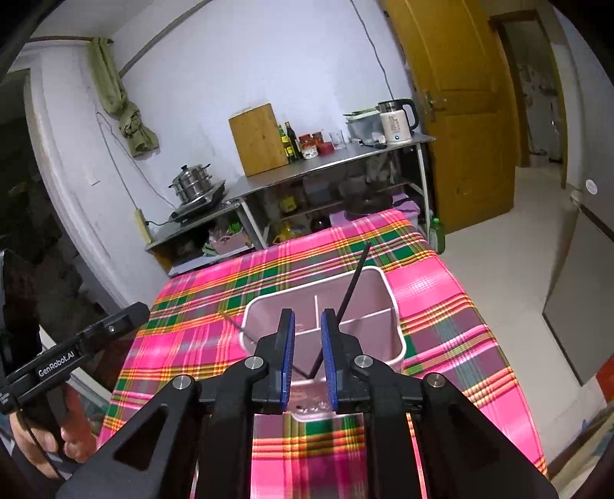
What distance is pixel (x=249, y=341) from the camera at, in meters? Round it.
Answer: Approximately 0.23 meters.
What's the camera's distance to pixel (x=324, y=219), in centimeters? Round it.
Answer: I'd say 164 centimeters.
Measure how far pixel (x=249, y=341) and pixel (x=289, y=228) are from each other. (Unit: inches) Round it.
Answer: Roughly 59 inches.
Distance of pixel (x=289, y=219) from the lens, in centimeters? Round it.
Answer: About 166 centimeters.
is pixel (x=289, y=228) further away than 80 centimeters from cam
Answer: Yep
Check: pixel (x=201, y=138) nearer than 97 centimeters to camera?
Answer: Nope
